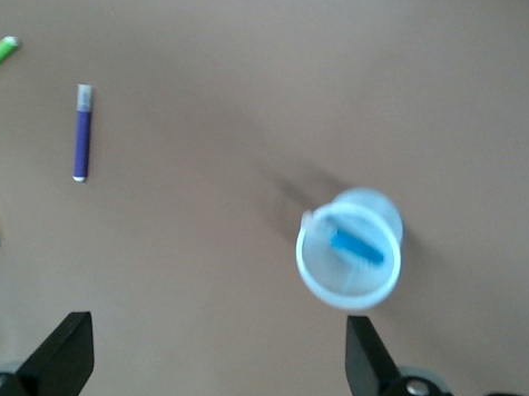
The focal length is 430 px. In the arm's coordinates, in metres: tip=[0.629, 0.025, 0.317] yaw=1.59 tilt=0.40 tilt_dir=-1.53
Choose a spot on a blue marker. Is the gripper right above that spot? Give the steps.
Blue marker: pixel (355, 246)
Spot straight below the gripper: (341, 205)
Offset right in the image: about 0.010 m
Offset up in the image: about -0.040 m
Image right, in the arm's axes = (cos(yaw), sin(yaw)) = (cos(1.59), sin(1.59)) = (-0.019, 1.000)
Image up, in the arm's axes = (-sin(yaw), cos(yaw)) = (-1.000, -0.019)
Move = offset right * image right + offset up * image up = 0.010 * (-0.019, 1.000) + (-0.040) * (-1.000, -0.019) = (0.040, 0.011) m
Goal = tip + move = (0.629, 0.025) + (0.040, 0.011) = (0.669, 0.036) m
Length of the move = sqrt(0.040^2 + 0.011^2) = 0.041 m
Lined up (within 0.02 m)? 0.041 >= 0.02, so no
